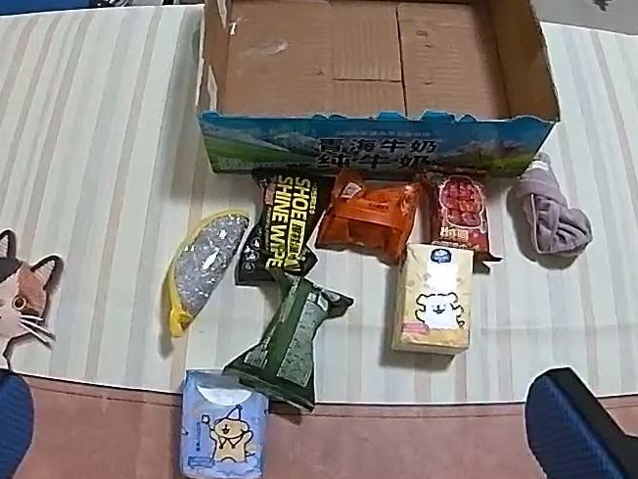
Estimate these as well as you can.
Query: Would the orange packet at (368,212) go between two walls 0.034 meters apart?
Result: no
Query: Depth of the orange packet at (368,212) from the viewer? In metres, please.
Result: Roughly 0.534 meters from the viewpoint.
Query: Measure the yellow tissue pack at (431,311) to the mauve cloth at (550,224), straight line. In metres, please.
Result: roughly 0.152 meters
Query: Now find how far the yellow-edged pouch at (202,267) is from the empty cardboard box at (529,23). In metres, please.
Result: They're about 0.402 meters apart.
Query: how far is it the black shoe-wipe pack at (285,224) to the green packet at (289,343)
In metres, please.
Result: My estimate is 0.118 meters.
